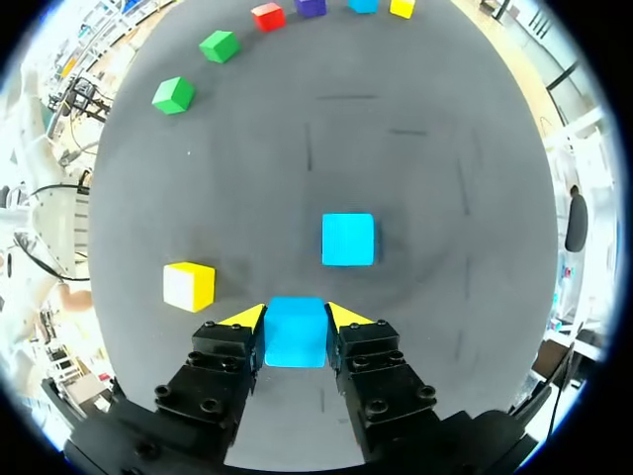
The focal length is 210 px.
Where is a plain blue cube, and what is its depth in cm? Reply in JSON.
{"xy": [348, 232], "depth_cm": 11.6}
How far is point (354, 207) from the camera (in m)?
0.145
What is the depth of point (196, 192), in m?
0.160
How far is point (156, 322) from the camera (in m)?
0.163
